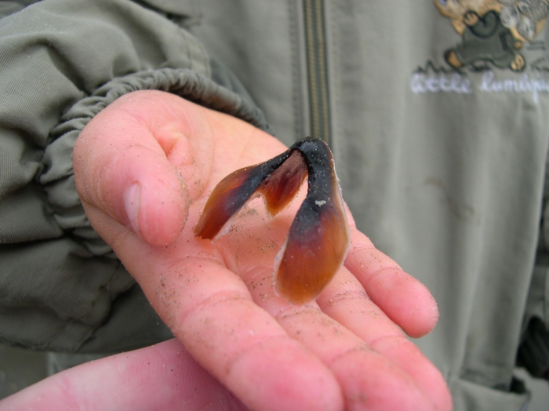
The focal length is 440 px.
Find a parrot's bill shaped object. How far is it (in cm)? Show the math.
Position in the image: (309, 221)
Edges: (260, 165), (329, 281)
Size in the image = sqrt((329 - 260)**2 + (281 - 165)**2) = 135 px
Real size ~ 4.2 cm
Distance = focal length * real size / size in the image = 440 * 4.2 / 135 = 13.7 cm
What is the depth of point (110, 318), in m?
0.183
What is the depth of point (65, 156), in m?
0.158
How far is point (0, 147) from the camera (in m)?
0.143
